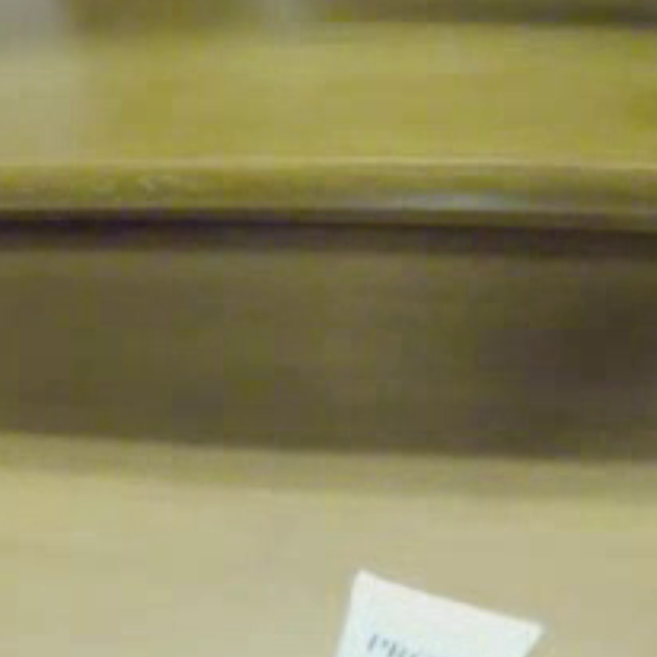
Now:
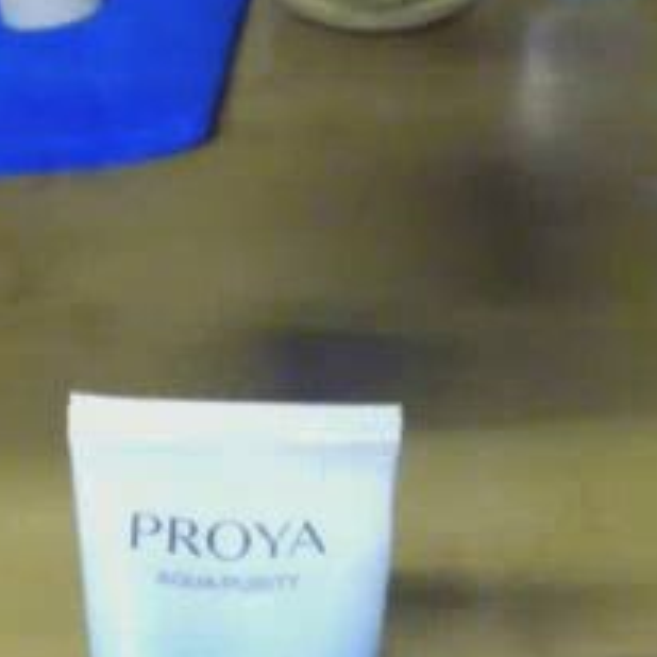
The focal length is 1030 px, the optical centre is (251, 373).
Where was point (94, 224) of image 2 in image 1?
out of view
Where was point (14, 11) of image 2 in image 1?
out of view
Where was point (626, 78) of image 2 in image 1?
out of view
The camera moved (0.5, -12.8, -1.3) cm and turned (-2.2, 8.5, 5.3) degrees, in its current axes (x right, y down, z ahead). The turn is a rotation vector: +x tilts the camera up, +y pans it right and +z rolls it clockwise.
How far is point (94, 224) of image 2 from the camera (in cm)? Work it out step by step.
Match in image 1: out of view, so can't triangulate
Depth ≈ 31.7 cm
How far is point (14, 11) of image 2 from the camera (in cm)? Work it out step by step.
Match in image 1: out of view, so can't triangulate
Depth ≈ 39.0 cm
